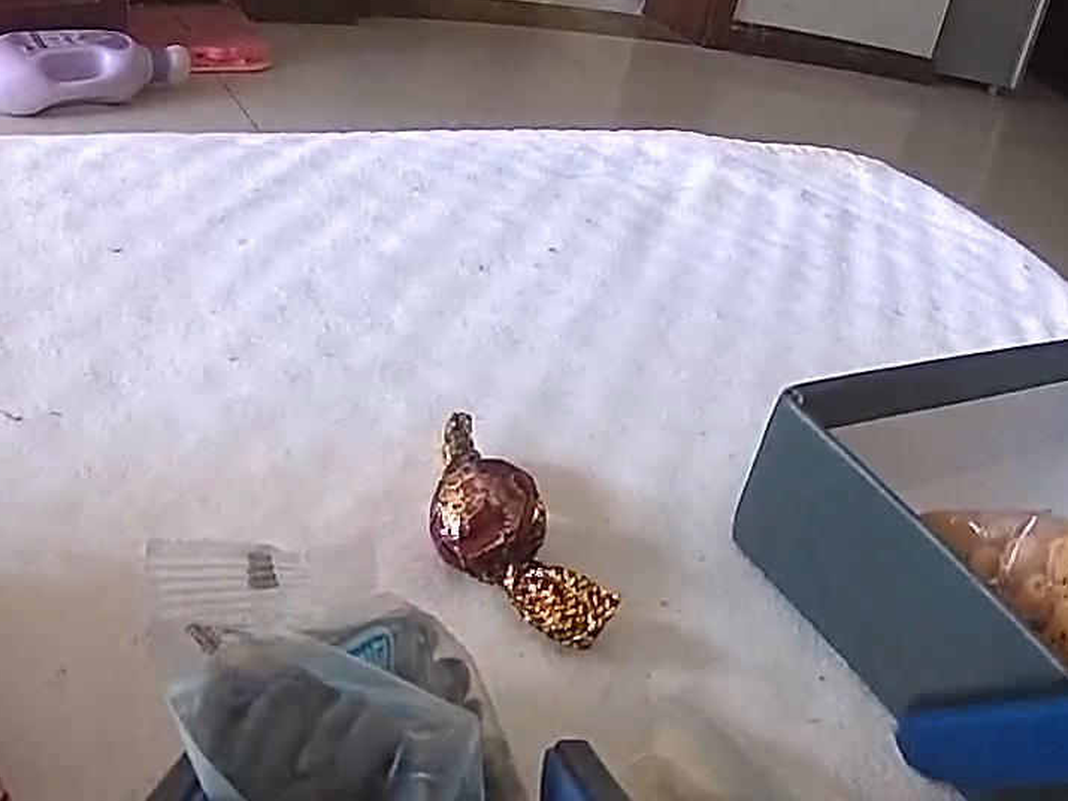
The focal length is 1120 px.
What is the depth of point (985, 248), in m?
0.456
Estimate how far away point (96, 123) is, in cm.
153.3
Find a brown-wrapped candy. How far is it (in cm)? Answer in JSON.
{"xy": [489, 504], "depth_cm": 23.3}
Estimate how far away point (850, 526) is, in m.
0.226
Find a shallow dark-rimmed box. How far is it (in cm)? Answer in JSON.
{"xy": [1062, 429], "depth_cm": 30.7}
